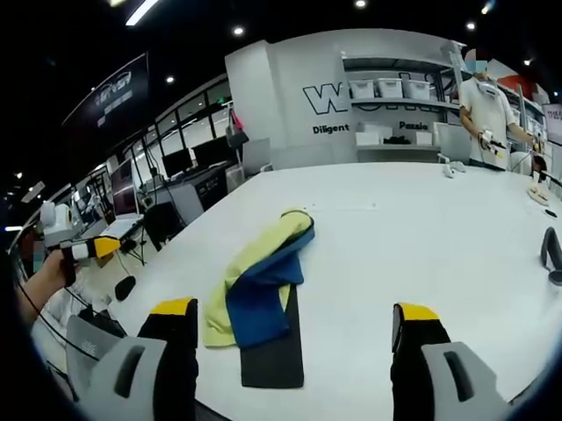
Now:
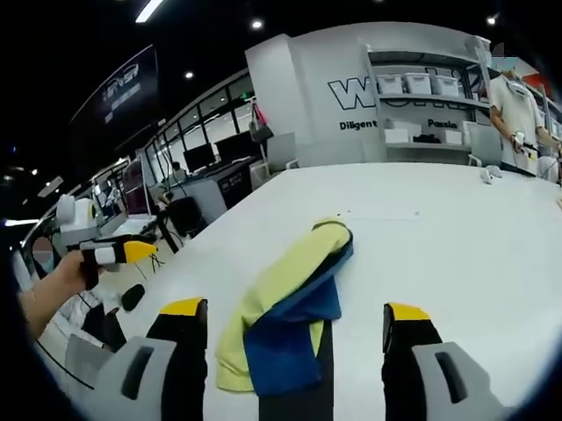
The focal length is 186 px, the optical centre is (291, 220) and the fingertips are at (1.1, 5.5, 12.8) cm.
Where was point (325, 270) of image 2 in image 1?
[289, 244]
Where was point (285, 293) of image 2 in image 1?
[257, 260]
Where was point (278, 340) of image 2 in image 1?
[254, 300]
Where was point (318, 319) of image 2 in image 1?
[285, 283]
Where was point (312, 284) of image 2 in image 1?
[277, 254]
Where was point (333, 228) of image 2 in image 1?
[296, 215]
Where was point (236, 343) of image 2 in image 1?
[220, 302]
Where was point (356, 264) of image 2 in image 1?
[317, 246]
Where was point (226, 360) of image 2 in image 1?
[212, 318]
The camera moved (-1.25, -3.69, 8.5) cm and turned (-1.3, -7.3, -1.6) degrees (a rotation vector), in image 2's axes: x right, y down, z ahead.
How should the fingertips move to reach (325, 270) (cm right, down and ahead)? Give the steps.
Same point in image 1: (289, 244)
Lens distortion: small
Corrected for the turn = (289, 244) rotated by (1.3, 7.3, 1.6) degrees = (312, 240)
Disparity in y = 240 - 270 = -30 px
Pixels from centre = 240 - 220 = 20 px
Depth = (focal length * move down - pixels from centre * move ahead) / disparity = (186 * (-3.69) - 20 * 8.5) / (-30) = (-686.34 - 170) / (-30) = -856.34 / (-30) = 28.5 cm
Right of the camera: about 5.5 cm
Down from the camera: about 8.0 cm
From the fingertips = (right, down, depth) - fingertips = (5.5, 8.0, 28.5) - (1.1, 5.5, 12.8) = (4.4, 2.5, 15.7) cm
Between the fingers? no
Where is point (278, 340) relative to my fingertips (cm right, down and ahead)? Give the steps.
Same point in image 1: (254, 300)
Lens distortion: too large to triangulate
Depth by eye: about 22.0 cm
Right of the camera: about -1.8 cm
Down from the camera: about 16.9 cm
From the fingertips = (right, down, depth) - fingertips = (-1.8, 16.9, 22.0) - (1.1, 5.5, 12.8) = (-2.9, 11.4, 9.2) cm
Between the fingers? no
